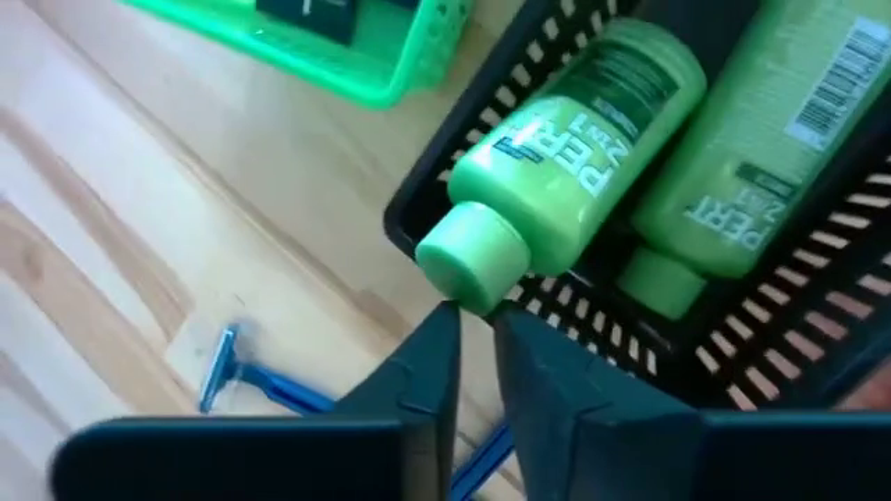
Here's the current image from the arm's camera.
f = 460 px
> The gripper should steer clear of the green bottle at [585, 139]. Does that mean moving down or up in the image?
down
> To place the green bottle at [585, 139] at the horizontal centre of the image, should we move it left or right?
left
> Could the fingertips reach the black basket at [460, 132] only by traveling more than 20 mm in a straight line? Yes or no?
yes
